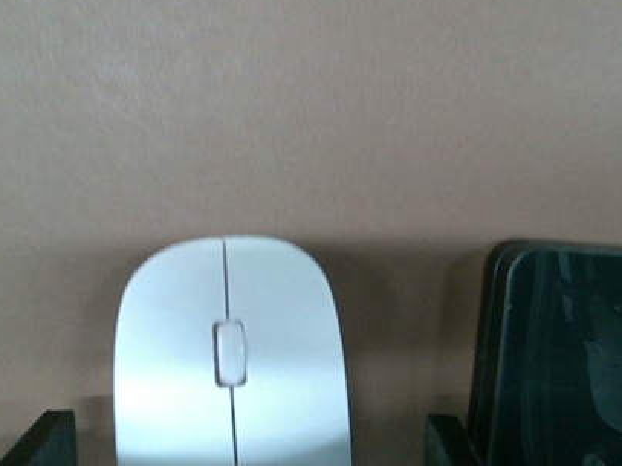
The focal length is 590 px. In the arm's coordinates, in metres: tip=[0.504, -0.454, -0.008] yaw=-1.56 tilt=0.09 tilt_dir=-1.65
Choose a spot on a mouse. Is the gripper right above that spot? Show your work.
Mouse: pixel (234, 445)
Spot straight below the gripper: (251, 427)
Offset right in the picture ≈ -0.004 m
Offset up in the picture ≈ 0.004 m
Picture right, in the arm's axes = (cos(yaw), sin(yaw)) = (cos(-1.56), sin(-1.56)) = (0.011, -1.000)
Picture up, in the arm's axes = (-sin(yaw), cos(yaw)) = (1.000, 0.011)
Move = offset right * picture right + offset up * picture up = -0.004 * (0.011, -1.000) + 0.004 * (1.000, 0.011) = (0.004, 0.004) m
New position = tip + move = (0.504, -0.454) + (0.004, 0.004) = (0.508, -0.450) m
Length of the move = sqrt(0.004^2 + 0.004^2) = 0.006 m
Lined up (within 0.02 m)? 0.006 < 0.02, so yes
